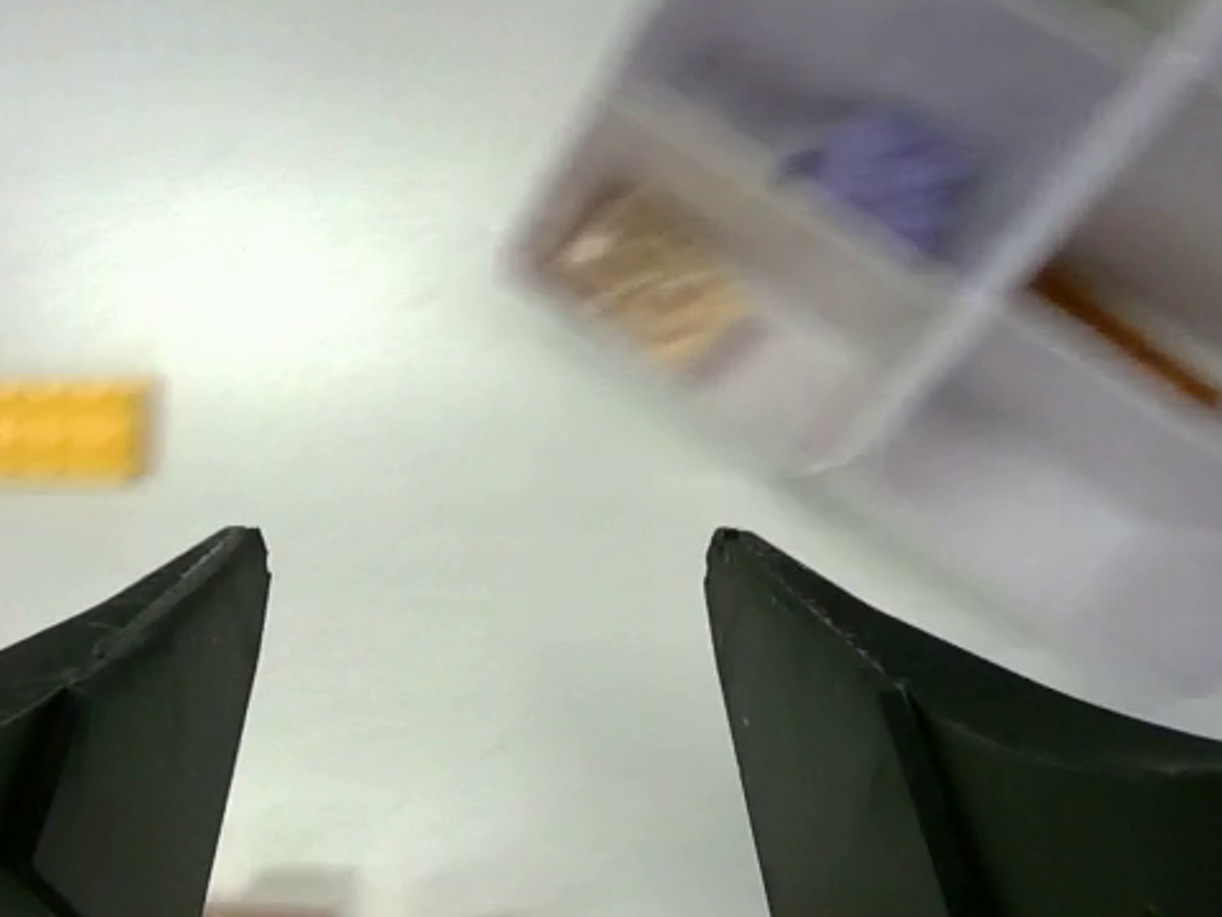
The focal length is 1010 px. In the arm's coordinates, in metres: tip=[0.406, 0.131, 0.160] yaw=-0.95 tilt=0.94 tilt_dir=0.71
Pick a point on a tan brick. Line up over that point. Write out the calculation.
Tan brick: pixel (644, 275)
Going straight down, the gripper lands at: (556, 518)
Offset right in the image ≈ 0.027 m
Offset up in the image ≈ 0.069 m
Image right, in the arm's axes = (cos(yaw), sin(yaw)) = (cos(-0.95), sin(-0.95)) = (0.582, -0.813)
Image up, in the arm's axes = (-sin(yaw), cos(yaw)) = (0.813, 0.582)
Move = offset right · image right + offset up · image up = 0.027 · (0.582, -0.813) + 0.069 · (0.813, 0.582) = (0.072, 0.018) m
Goal = tip + move = (0.406, 0.131) + (0.072, 0.018) = (0.478, 0.149) m
Distance to move = √(0.072² + 0.018²) = 0.074 m
Lined up already (within 0.02 m)? 0.074 ≥ 0.02, so no
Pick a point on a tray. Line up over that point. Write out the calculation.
Tray: pixel (1101, 161)
Going straight down, the gripper lands at: (556, 518)
Offset right in the image ≈ 0.113 m
Offset up in the image ≈ 0.070 m
Image right, in the arm's axes = (cos(yaw), sin(yaw)) = (cos(-0.95), sin(-0.95)) = (0.582, -0.813)
Image up, in the arm's axes = (-sin(yaw), cos(yaw)) = (0.813, 0.582)
Move = offset right · image right + offset up · image up = 0.113 · (0.582, -0.813) + 0.070 · (0.813, 0.582) = (0.123, -0.051) m
Goal = tip + move = (0.406, 0.131) + (0.123, -0.051) = (0.529, 0.080) m
Distance to move = √(0.123² + (-0.051)²) = 0.133 m
Lined up already (within 0.02 m)? 0.133 ≥ 0.02, so no
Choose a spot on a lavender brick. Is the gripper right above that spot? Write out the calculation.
Lavender brick: pixel (893, 161)
Going straight down, the gripper lands at: (556, 518)
Offset right in the image ≈ 0.092 m
Offset up in the image ≈ 0.092 m
Image right, in the arm's axes = (cos(yaw), sin(yaw)) = (cos(-0.95), sin(-0.95)) = (0.582, -0.813)
Image up, in the arm's axes = (-sin(yaw), cos(yaw)) = (0.813, 0.582)
Move = offset right · image right + offset up · image up = 0.092 · (0.582, -0.813) + 0.092 · (0.813, 0.582) = (0.128, -0.021) m
Goal = tip + move = (0.406, 0.131) + (0.128, -0.021) = (0.534, 0.110) m
Distance to move = √(0.128² + (-0.021)²) = 0.130 m
Lined up (within 0.02 m)? 0.130 ≥ 0.02, so no
